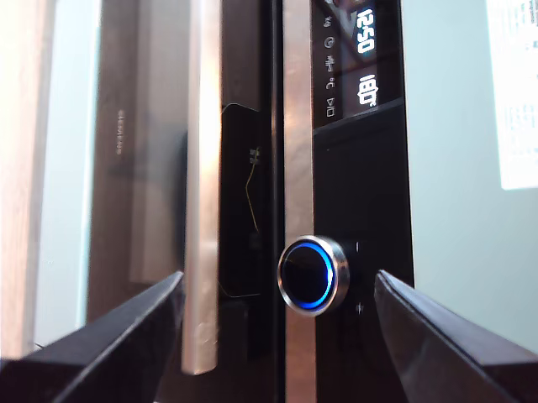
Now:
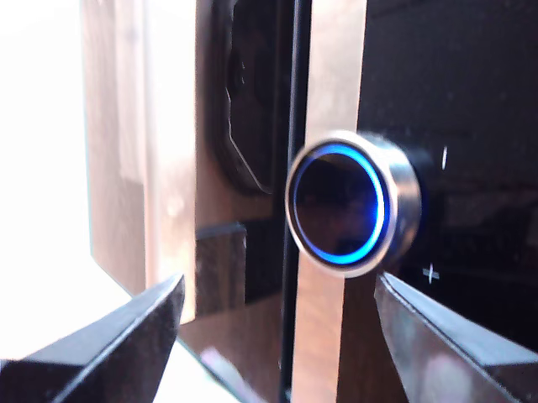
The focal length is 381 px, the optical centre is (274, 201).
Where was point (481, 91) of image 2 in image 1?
[369, 215]
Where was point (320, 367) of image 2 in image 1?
[304, 388]
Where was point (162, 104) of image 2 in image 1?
[201, 225]
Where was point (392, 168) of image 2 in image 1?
[334, 252]
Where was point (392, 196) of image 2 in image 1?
[335, 266]
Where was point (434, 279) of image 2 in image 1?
[361, 311]
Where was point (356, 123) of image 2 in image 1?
[313, 231]
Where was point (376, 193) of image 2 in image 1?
[326, 266]
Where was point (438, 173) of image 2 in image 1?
[356, 254]
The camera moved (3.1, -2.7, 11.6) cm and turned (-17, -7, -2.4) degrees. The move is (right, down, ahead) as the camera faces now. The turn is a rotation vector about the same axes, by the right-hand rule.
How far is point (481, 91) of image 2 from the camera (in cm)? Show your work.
Same point in image 1: (369, 215)
Lens distortion: small
Corrected for the turn = (369, 215) rotated by (17, 7, 2.4) degrees = (426, 103)
Parallax in x = 426 - 481 = -55 px
Pixels from centre = 426 - 274 = 152 px
Depth = (focal length · move right - pixels from centre · move ahead) / parallax = (381 · 3.1 - 152 · 11.6) / (-55) = (1181.1 - 1763.2) / (-55) = -582.1 / (-55) = 10.6 cm
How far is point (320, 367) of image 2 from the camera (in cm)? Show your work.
Same point in image 1: (304, 388)
Lens distortion: small
Corrected for the turn = (304, 388) rotated by (17, 7, 2.4) degrees = (342, 266)
Parallax in y = 266 - 367 = -101 px
Pixels from centre = 266 - 201 = 65 px
Depth = (focal length · move down - pixels from centre · move ahead) / parallax = (381 · (-2.7) - 65 · 11.6) / (-101) = (-1028.7 - 754) / (-101) = -1782.7 / (-101) = 17.7 cm
